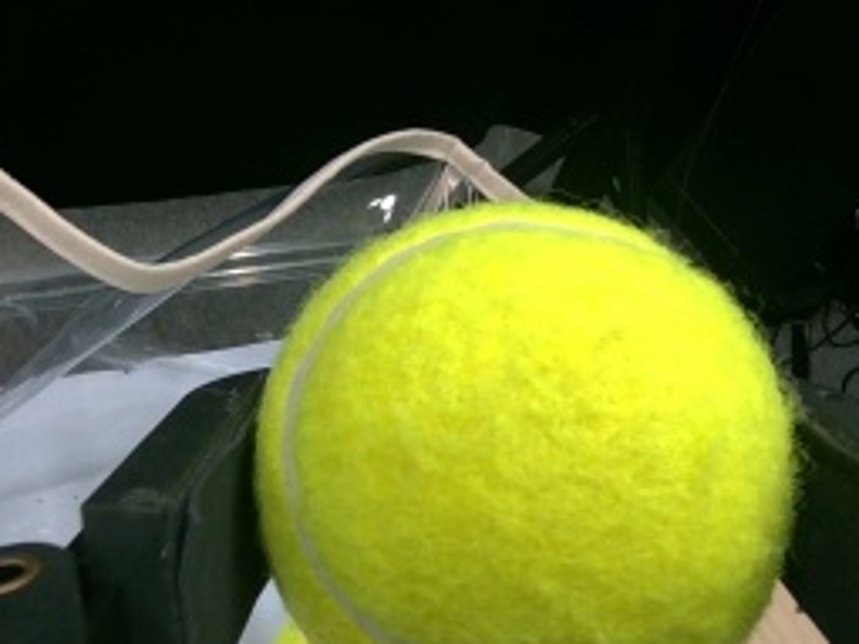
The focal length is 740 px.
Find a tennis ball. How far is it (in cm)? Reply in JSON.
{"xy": [527, 409], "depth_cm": 7.0}
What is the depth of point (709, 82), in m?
1.29
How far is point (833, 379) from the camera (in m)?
1.51
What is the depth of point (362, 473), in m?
0.07
